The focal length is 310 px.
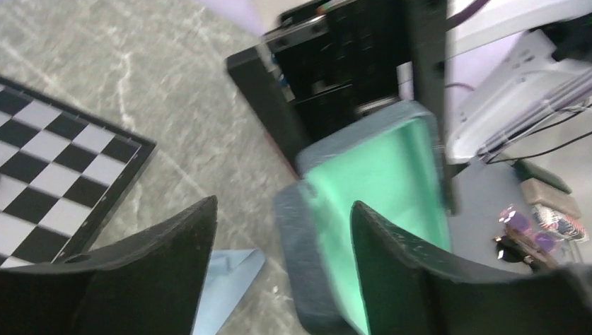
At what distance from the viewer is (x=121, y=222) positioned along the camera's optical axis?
0.377m

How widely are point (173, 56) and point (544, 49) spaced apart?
55.6 cm

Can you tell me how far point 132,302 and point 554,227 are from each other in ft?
3.009

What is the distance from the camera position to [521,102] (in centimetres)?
37.6

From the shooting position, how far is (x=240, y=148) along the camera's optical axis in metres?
0.513

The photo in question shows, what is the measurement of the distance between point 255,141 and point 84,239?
28.7cm

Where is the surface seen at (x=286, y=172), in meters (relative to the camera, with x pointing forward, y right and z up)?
(0.522, -0.016, -0.009)

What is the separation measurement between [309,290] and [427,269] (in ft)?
0.150

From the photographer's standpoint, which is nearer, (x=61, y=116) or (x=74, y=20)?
(x=61, y=116)

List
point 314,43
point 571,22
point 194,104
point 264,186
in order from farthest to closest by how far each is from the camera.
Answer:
point 194,104
point 264,186
point 571,22
point 314,43

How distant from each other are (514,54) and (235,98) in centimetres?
42.7

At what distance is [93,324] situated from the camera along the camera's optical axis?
0.204 ft

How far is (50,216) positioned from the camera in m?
0.331

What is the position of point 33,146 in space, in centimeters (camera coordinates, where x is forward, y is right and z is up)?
(36.3, -31.6, 2.5)

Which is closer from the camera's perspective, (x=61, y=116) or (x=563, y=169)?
(x=61, y=116)

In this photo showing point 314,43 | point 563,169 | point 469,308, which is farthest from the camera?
point 563,169

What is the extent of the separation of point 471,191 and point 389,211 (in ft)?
2.109

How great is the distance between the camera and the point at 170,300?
98 millimetres

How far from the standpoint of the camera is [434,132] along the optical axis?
0.151 m

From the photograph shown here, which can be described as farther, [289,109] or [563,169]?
[563,169]

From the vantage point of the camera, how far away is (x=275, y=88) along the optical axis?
0.165 meters

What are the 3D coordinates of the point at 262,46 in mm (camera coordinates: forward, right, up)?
(171, -19, 67)

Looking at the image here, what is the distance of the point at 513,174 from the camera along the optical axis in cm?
82.5
